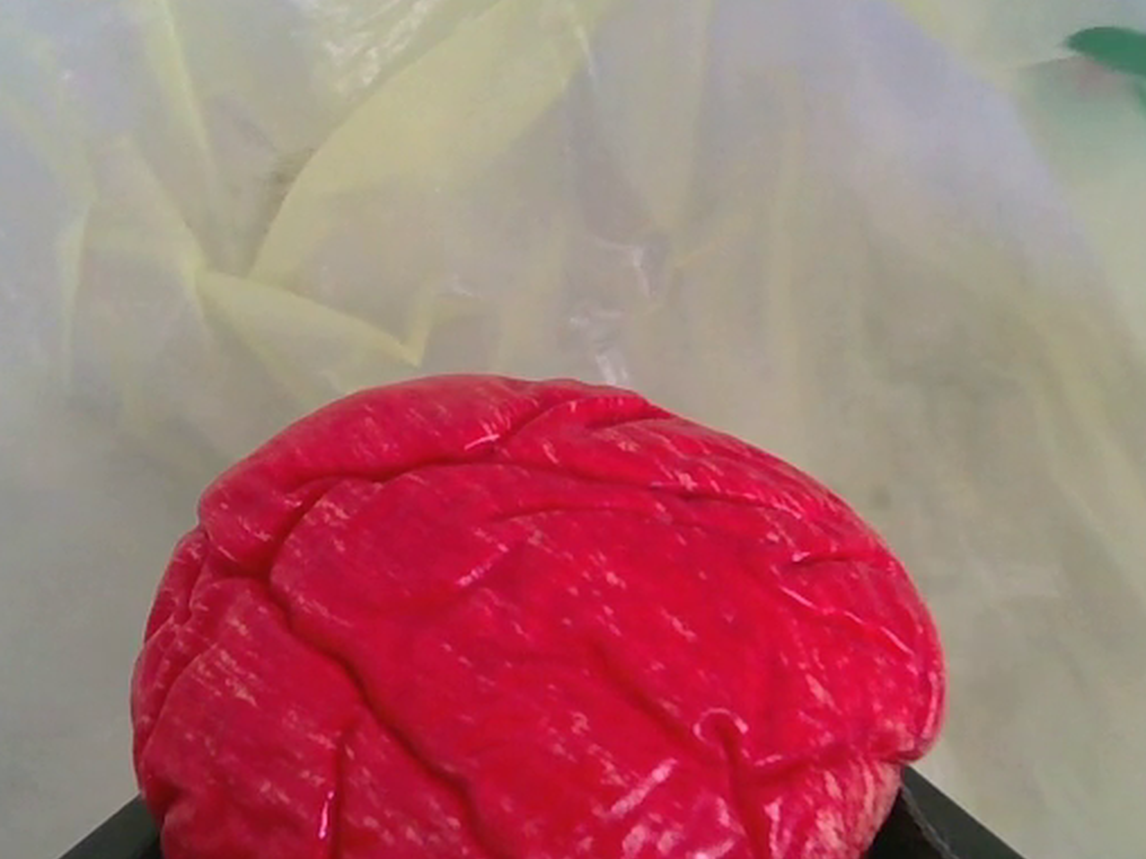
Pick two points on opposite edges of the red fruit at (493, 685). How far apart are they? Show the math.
Physical span ≈ 6.8 cm
Edge pixels: (134, 685), (944, 685)
Span in the image = 944 − 134 = 810 px
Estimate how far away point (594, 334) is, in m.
0.21
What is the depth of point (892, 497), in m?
0.21
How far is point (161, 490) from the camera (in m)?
0.17
